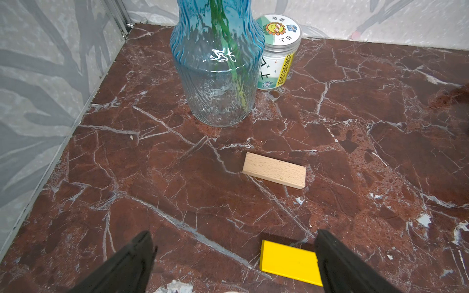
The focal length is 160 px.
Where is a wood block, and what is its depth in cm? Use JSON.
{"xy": [285, 173], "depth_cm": 23.8}
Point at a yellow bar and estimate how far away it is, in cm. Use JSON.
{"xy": [289, 261], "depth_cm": 19.2}
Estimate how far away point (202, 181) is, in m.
0.245
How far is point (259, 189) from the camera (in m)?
0.243
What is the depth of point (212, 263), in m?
0.203
